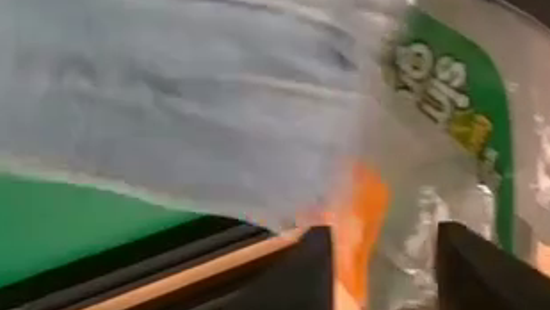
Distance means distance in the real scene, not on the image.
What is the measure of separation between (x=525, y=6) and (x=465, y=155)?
0.172m

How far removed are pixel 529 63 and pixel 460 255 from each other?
14.9 cm

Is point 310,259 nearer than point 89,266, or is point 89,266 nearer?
point 310,259

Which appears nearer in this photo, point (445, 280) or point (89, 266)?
point (445, 280)

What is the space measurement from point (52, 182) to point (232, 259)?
0.107m

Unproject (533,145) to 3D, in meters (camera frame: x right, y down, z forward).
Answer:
(0.095, -0.004, 0.205)

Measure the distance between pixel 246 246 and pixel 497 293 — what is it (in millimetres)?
263

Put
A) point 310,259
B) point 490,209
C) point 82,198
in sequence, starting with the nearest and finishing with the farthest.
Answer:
point 310,259, point 490,209, point 82,198

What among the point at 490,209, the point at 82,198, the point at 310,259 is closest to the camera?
the point at 310,259

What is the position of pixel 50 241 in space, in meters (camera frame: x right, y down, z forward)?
(-0.110, 0.043, 0.294)

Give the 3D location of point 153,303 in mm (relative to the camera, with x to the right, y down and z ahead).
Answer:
(-66, 82, 324)

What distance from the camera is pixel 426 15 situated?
0.775 feet

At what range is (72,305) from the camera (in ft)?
0.995

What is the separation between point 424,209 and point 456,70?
0.184ft

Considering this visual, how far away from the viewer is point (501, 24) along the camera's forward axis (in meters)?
0.224

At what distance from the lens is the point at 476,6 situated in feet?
0.763

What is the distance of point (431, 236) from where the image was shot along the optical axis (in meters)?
0.217

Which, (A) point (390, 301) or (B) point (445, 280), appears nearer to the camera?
(B) point (445, 280)

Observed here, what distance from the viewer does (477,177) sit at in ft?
0.712

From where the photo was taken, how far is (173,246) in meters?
0.314

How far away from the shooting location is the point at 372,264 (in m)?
0.229

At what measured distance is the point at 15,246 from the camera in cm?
28.8

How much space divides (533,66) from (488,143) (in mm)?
34
